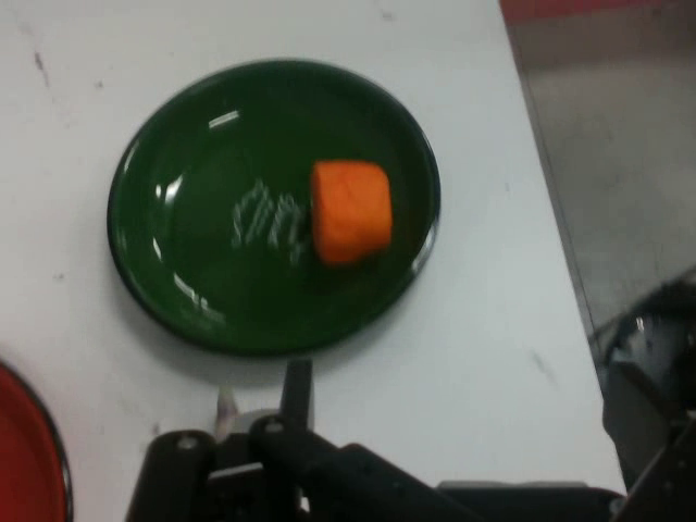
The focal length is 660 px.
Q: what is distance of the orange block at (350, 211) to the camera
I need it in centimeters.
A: approx. 39.6 cm
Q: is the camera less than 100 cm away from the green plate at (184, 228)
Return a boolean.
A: true
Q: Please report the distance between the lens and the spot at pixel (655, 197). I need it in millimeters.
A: approx. 1047 mm
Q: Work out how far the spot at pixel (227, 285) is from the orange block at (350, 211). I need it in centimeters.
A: approx. 9.9 cm
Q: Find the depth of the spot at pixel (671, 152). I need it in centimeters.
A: approx. 108.2 cm
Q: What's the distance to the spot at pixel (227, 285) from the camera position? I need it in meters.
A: approx. 0.430 m
